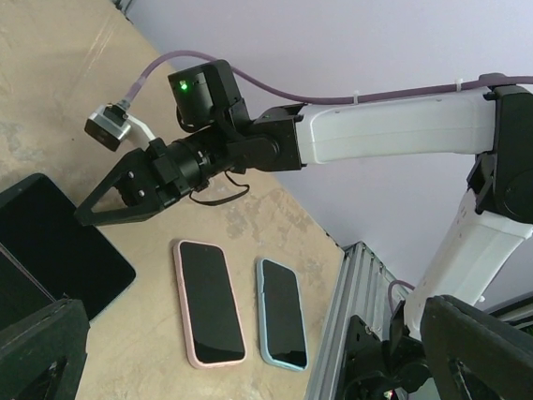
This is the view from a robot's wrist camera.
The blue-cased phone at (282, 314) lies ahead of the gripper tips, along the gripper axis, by 30.9 cm.
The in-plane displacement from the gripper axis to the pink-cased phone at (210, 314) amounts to 4.8 cm left and 24.1 cm down.
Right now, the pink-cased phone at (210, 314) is 34.8 cm from the gripper tips.
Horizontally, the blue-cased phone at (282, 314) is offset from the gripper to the right.
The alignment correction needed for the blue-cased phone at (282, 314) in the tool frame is 4.2 cm right and 30.1 cm down.
